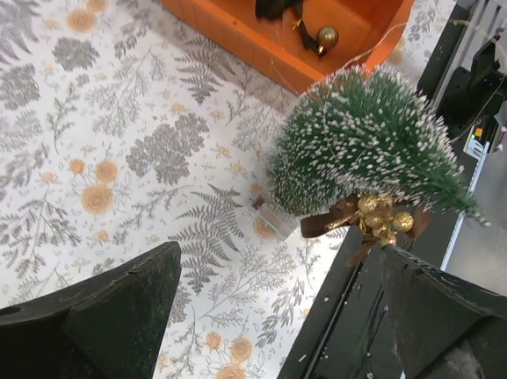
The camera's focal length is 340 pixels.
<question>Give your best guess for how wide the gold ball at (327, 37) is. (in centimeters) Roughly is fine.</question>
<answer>4 cm.</answer>
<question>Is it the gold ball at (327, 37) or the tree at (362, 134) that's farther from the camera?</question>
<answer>The gold ball.</answer>
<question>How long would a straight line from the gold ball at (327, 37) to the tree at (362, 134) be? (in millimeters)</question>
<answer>458 mm.</answer>
